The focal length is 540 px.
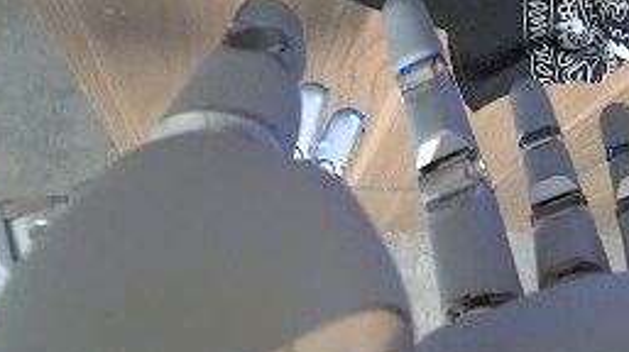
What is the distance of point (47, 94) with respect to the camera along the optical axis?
2.923 ft

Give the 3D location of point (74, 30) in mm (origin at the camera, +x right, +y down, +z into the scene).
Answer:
(-133, -81, 369)

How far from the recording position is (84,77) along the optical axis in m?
0.428

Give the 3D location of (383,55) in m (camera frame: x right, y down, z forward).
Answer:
(0.049, -0.076, 0.368)

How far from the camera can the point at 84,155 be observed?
859 mm

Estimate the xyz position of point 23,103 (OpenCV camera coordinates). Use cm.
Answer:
(-37.7, -9.6, 88.5)

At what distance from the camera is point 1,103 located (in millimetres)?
884

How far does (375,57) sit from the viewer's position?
1.220ft

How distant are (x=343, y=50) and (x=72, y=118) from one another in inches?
24.15

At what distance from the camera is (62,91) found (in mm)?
891

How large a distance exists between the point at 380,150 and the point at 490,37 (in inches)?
9.50

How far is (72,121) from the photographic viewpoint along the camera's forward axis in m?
0.876

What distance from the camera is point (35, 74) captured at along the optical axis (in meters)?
0.899

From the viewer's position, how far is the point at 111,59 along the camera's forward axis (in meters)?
0.403
